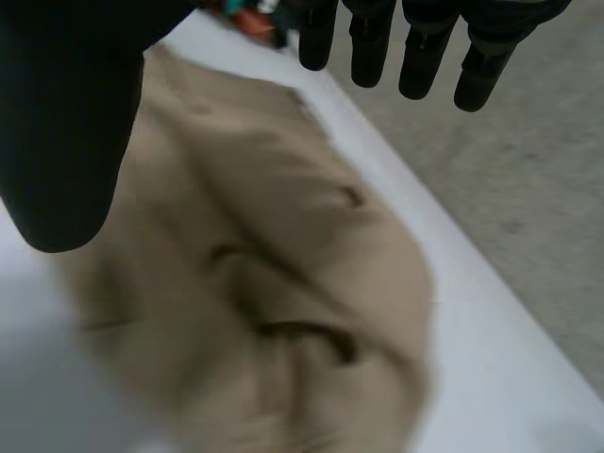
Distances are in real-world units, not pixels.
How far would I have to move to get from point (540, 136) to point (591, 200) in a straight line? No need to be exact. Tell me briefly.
Best guess: 13 cm.
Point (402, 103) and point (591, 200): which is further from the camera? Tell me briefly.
Point (402, 103).
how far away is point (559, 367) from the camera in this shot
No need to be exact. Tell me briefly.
Approximately 54 cm.
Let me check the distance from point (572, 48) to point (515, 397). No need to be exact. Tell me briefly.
Somewhere around 55 cm.
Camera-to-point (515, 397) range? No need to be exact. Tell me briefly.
36 cm or so.
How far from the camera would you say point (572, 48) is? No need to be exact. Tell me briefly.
Depth: 58 cm.
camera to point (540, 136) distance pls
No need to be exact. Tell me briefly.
About 61 cm from the camera.
